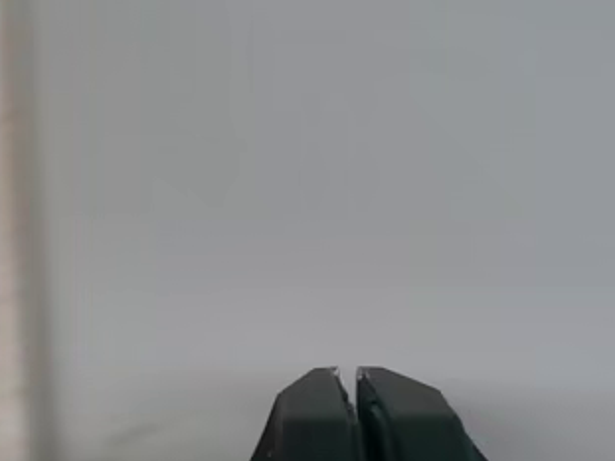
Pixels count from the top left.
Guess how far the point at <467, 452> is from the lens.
It's 7.3 cm away.
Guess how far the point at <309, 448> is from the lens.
It's 7.3 cm away.
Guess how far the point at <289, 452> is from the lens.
It's 7.2 cm away.
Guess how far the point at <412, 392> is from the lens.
It's 8.4 cm away.
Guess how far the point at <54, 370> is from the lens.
It's 12.2 cm away.
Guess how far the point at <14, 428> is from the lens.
It's 11.4 cm away.
